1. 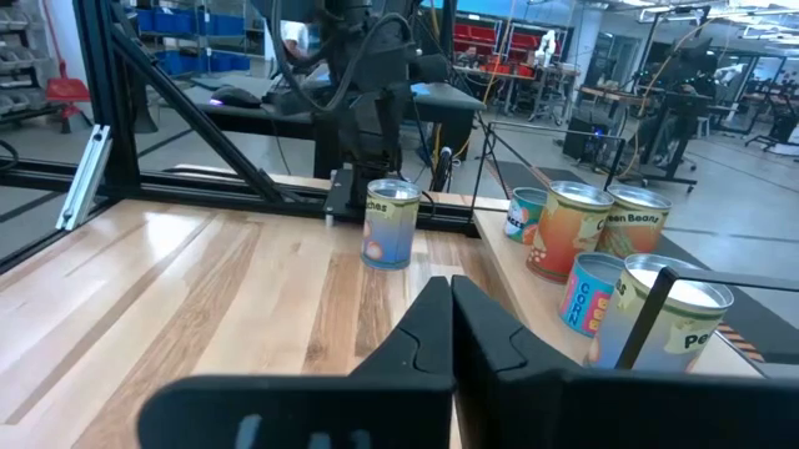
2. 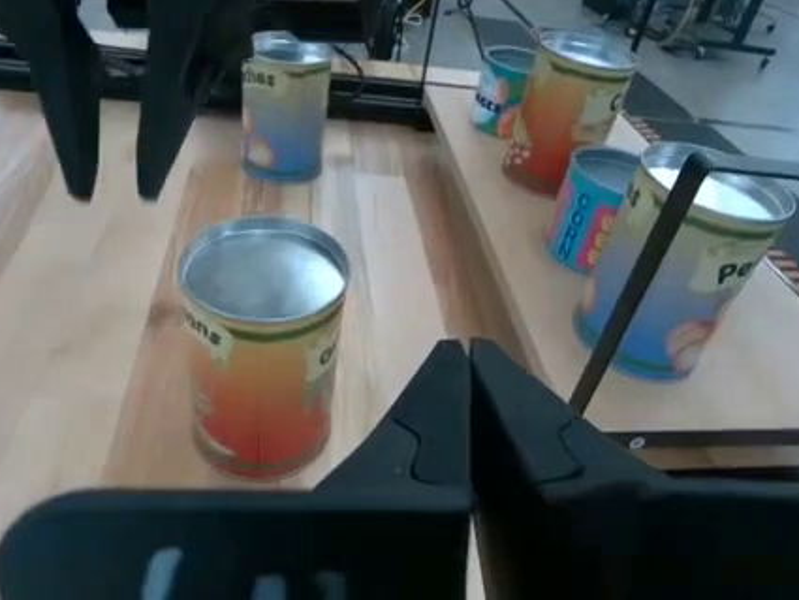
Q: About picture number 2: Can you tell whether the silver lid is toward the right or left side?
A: left
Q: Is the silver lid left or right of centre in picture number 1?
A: right
